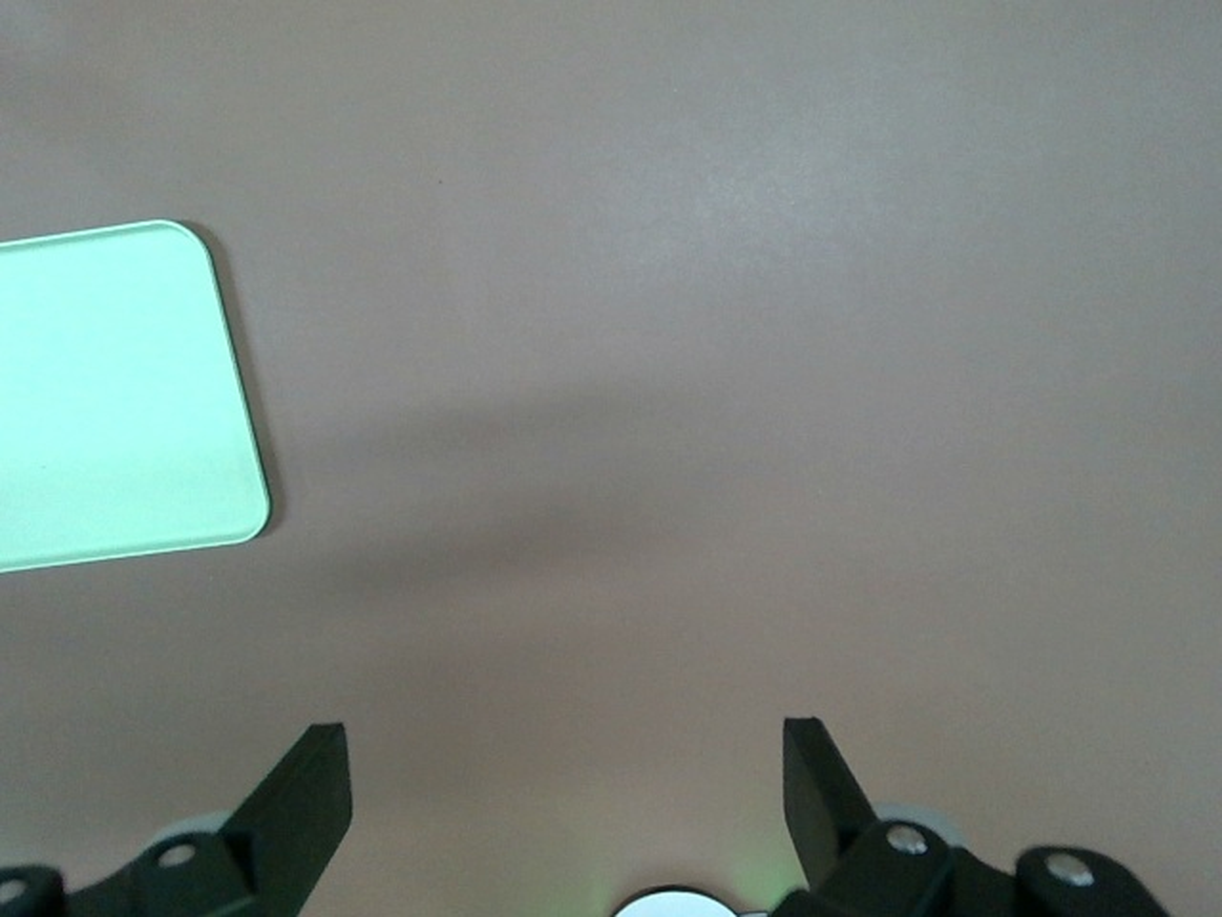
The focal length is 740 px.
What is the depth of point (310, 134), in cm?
56.2
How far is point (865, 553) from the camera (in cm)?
62.1
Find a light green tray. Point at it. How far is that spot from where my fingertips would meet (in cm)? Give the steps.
Where the fingertips would meet: at (567, 730), depth ~ 16.4 cm
Light green tray: at (128, 457), depth ~ 61.7 cm
Forward = object depth - fingertip depth = 61.7 - 16.4 = 45.3 cm
Right of the fingertips ~ -39.9 cm
Down from the fingertips ~ -6.3 cm
Straight-line distance = sqrt(forward**2 + right**2 + down**2) = sqrt(45.3**2 + (-39.9)**2 + (-6.3)**2) = 60.7 cm
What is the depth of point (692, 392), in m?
0.60
